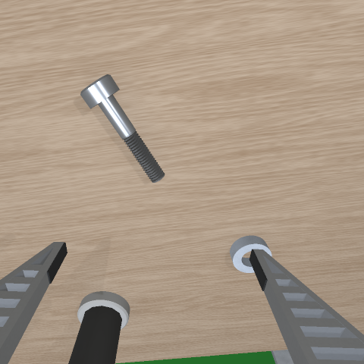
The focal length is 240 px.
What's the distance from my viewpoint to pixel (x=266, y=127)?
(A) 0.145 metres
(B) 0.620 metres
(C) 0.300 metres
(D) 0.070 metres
(C) 0.300 metres
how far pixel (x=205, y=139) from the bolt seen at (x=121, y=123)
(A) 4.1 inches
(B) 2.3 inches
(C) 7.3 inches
(A) 4.1 inches
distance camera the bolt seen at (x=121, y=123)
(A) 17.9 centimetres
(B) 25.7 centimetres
(B) 25.7 centimetres
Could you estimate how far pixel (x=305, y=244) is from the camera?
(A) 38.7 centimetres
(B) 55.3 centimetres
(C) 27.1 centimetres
(A) 38.7 centimetres
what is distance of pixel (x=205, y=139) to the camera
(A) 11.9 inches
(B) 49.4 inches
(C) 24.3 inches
(A) 11.9 inches
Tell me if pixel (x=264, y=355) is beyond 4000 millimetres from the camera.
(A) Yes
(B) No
(B) No
